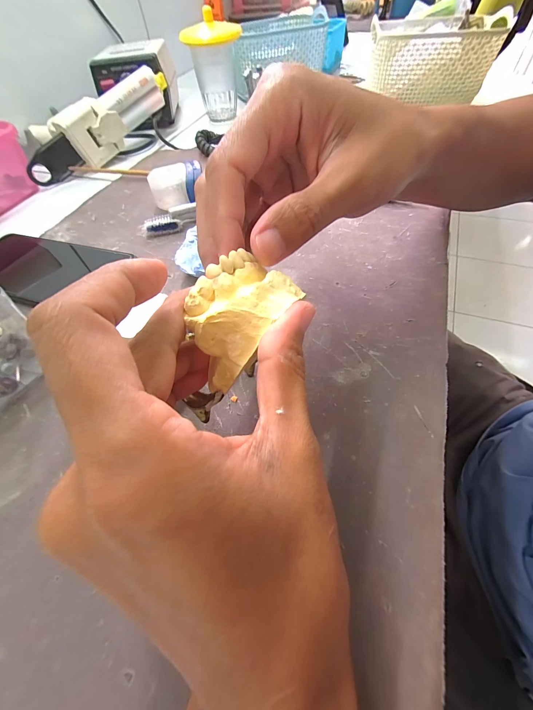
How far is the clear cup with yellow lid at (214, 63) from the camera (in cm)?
42.9
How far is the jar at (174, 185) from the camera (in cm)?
29.6
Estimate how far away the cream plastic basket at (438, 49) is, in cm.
41.5
